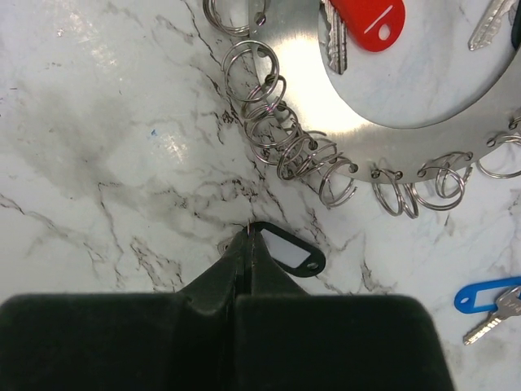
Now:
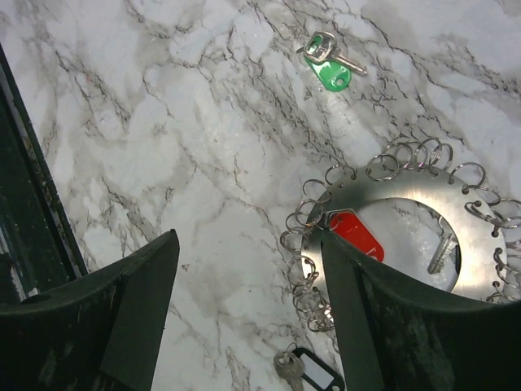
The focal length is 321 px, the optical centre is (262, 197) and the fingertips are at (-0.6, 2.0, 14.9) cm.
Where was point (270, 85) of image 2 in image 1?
out of view
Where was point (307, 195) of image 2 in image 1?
out of view
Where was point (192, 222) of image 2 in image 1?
out of view
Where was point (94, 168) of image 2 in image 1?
out of view
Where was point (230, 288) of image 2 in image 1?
[111, 135]
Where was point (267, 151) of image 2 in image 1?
out of view
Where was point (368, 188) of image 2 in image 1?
out of view
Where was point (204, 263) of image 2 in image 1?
[38, 92]
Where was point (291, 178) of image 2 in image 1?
out of view
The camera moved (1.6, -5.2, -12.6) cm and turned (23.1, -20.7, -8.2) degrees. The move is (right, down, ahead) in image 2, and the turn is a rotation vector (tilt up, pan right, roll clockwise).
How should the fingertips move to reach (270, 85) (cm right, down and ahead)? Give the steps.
In image 1: out of view, so can't triangulate
Depth by eye ≈ 26.7 cm
Right of the camera = (x - centre x) * depth / focal length = (270 - 262) * 26.7 / 321 = 0.7 cm
Down from the camera = (y - centre y) * depth / focal length = (85 - 197) * 26.7 / 321 = -9.3 cm
Offset = (right, down, depth) - fingertips = (0.7, -9.3, 26.7) - (-0.6, 2.0, 14.9) = (1.3, -11.3, 11.8) cm
Between the fingers? no
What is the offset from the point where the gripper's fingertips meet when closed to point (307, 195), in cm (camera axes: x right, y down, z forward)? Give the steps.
In image 1: out of view, so can't triangulate
Depth by eye ≈ 25.7 cm
Right of the camera = (x - centre x) * depth / focal length = (307 - 262) * 25.7 / 321 = 3.6 cm
Down from the camera = (y - centre y) * depth / focal length = (195 - 197) * 25.7 / 321 = -0.2 cm
Offset = (right, down, depth) - fingertips = (3.6, -0.2, 25.7) - (-0.6, 2.0, 14.9) = (4.2, -2.2, 10.8) cm
Between the fingers? no
